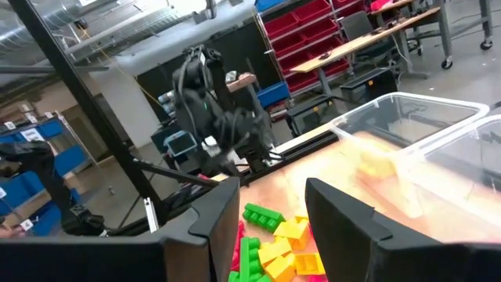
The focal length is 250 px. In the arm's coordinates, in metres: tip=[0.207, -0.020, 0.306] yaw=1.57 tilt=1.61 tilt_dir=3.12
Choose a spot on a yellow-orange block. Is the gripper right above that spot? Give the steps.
Yellow-orange block: pixel (280, 269)
Where the gripper would land: below the picture
Error right in the picture ≈ -0.096 m
Error up in the picture ≈ 0.252 m
Picture right, in the arm's axes = (cos(yaw), sin(yaw)) = (cos(1.57), sin(1.57)) = (0.001, 1.000)
Picture up, in the arm's axes = (-sin(yaw), cos(yaw)) = (-1.000, 0.001)
Move = error right * picture right + error up * picture up = -0.096 * (0.001, 1.000) + 0.252 * (-1.000, 0.001) = (-0.252, -0.096) m
Goal = tip + move = (0.207, -0.020) + (-0.252, -0.096) = (-0.045, -0.116) m
Length of the move = sqrt((-0.252)^2 + (-0.096)^2) = 0.270 m
Lined up (within 0.02 m)? 0.270 >= 0.02, so no
